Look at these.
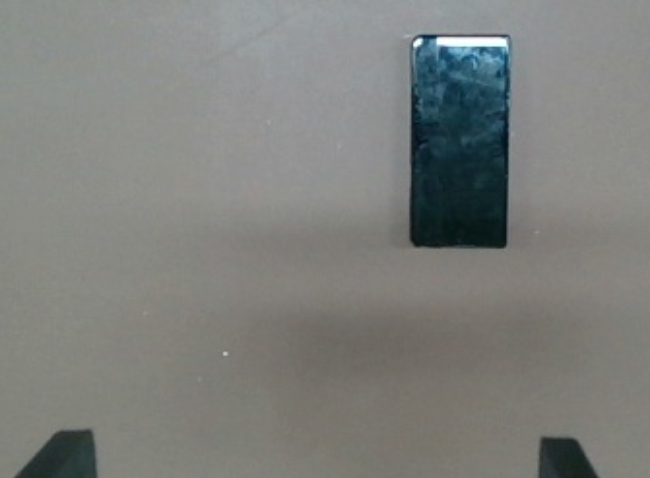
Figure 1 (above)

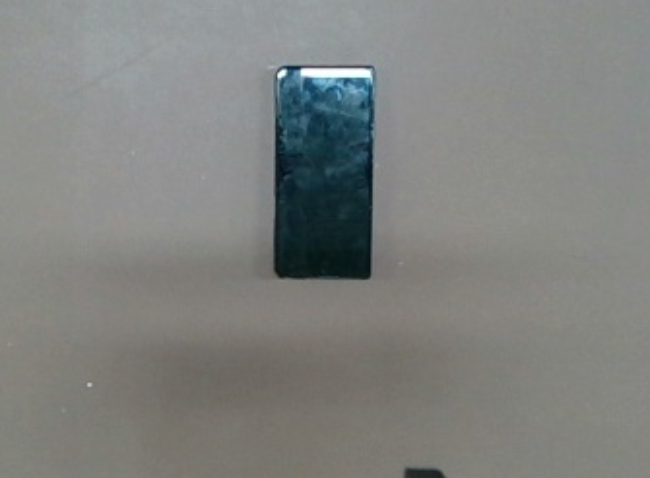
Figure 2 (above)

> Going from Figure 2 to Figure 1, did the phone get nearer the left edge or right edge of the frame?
Right edge
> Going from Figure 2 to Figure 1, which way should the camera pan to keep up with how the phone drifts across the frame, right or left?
Right
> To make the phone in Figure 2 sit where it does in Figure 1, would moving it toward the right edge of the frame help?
Yes
